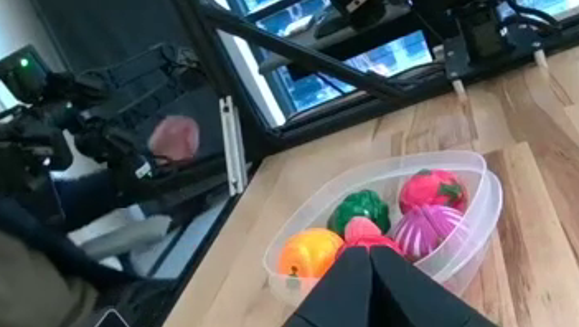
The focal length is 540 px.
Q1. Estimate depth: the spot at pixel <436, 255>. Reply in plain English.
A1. The spot at pixel <436, 255> is at a depth of 32.4 centimetres.

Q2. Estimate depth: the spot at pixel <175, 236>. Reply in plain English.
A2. The spot at pixel <175, 236> is at a depth of 68.7 centimetres.

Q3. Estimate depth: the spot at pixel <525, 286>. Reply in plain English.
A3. The spot at pixel <525, 286> is at a depth of 33.0 centimetres.

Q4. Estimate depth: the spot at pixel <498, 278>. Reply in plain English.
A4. The spot at pixel <498, 278> is at a depth of 34.9 centimetres.

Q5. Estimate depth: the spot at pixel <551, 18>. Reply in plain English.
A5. The spot at pixel <551, 18> is at a depth of 69.2 centimetres.

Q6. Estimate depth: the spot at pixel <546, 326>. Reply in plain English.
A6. The spot at pixel <546, 326> is at a depth of 29.6 centimetres.

